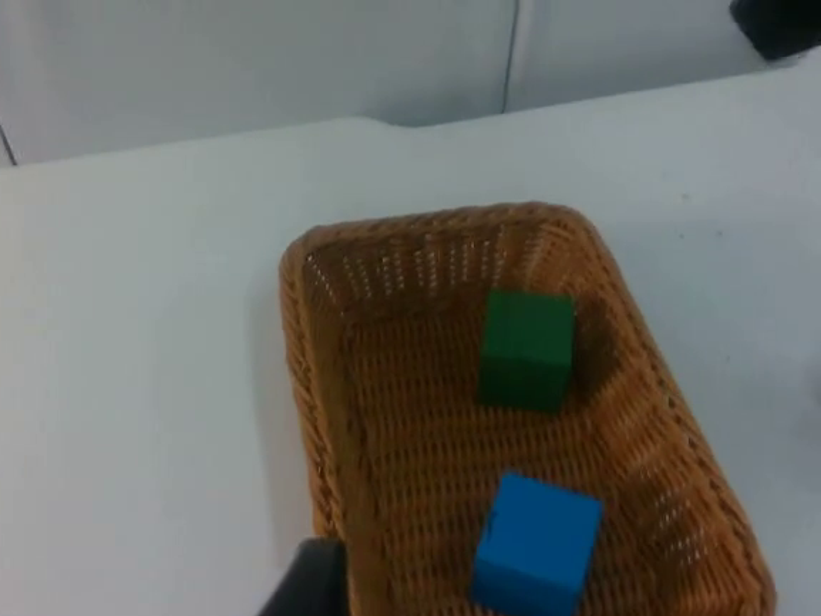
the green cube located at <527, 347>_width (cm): 4.9
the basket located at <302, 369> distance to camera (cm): 46.2
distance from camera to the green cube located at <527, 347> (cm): 47.5
